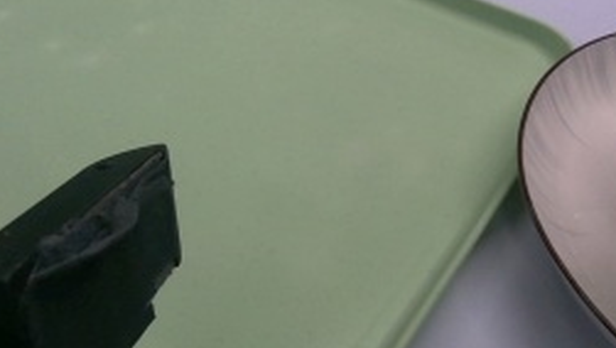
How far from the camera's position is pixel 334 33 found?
0.877ft

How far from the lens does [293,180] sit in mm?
210

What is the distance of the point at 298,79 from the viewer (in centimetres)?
24.7

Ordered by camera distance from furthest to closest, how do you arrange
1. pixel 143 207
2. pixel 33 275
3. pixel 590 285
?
pixel 590 285
pixel 143 207
pixel 33 275

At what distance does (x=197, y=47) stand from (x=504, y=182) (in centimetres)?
16.3

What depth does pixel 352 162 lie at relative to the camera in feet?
0.697

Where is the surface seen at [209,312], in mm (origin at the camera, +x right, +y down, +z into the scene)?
(-30, 44, 179)

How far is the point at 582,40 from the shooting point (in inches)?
9.89

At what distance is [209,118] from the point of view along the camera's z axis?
0.237 meters

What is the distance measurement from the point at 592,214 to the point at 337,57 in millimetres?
136

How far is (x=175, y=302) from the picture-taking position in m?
0.183

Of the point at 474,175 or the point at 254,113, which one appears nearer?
the point at 474,175

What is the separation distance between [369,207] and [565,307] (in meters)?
0.075

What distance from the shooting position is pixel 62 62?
0.888ft

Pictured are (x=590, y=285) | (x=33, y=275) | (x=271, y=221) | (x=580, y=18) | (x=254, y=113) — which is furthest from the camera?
(x=580, y=18)

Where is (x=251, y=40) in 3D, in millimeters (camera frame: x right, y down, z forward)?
(-27, -67, 269)

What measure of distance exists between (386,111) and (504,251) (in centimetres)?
7.9

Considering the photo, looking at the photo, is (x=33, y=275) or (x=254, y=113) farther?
(x=254, y=113)

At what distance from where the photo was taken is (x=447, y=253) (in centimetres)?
18.0

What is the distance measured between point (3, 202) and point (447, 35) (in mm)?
204

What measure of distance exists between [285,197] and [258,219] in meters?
0.013

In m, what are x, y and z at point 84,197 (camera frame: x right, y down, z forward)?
(-0.029, 0.003, 0.077)

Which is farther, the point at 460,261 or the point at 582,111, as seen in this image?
the point at 582,111
